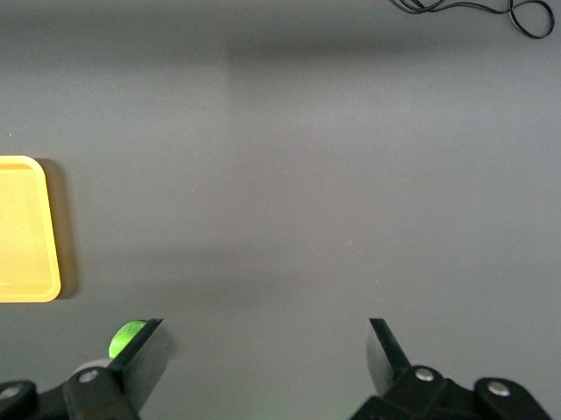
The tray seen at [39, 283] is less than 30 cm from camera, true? no
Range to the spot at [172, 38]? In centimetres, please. 55.4 cm
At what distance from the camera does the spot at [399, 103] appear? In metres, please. 0.558 m
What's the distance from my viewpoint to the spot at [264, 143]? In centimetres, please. 57.8 cm
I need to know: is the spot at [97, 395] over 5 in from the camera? no
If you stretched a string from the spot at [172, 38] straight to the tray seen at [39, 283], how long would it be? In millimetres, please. 515 mm
